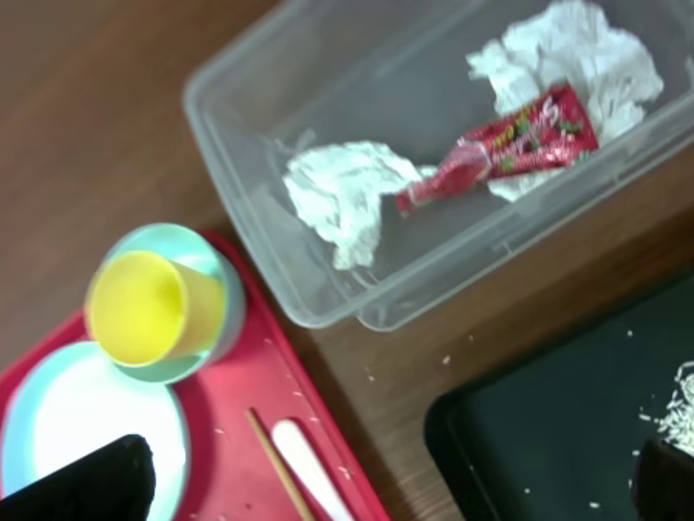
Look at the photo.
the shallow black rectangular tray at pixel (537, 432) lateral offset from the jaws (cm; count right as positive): 9.4
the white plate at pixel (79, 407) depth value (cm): 42.7
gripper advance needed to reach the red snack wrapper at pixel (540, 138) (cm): 25.9
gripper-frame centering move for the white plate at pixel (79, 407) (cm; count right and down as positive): [-27.1, 20.8]
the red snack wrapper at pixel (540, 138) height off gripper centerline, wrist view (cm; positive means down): -1.8
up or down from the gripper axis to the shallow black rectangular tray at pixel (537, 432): down
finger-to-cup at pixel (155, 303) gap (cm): 31.5
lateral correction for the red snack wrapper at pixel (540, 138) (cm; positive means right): 9.3
